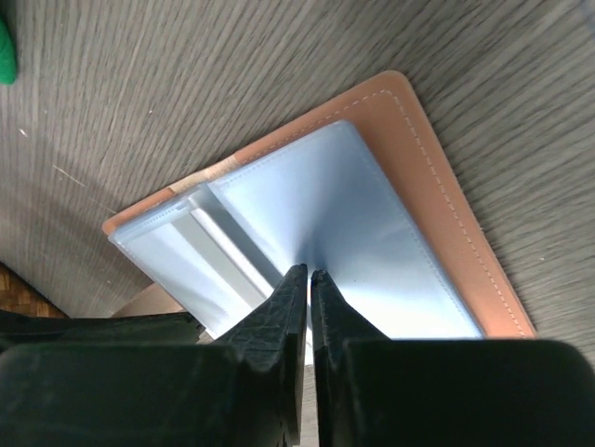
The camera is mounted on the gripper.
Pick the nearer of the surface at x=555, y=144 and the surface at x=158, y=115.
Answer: The surface at x=555, y=144
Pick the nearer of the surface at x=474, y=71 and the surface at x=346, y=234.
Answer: The surface at x=474, y=71
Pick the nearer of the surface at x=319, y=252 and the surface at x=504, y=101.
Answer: The surface at x=504, y=101
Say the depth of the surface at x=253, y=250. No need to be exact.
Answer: 6 inches
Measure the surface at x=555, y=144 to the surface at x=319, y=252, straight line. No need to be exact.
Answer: 3 inches
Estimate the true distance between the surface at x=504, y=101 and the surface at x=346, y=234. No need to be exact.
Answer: 2 inches
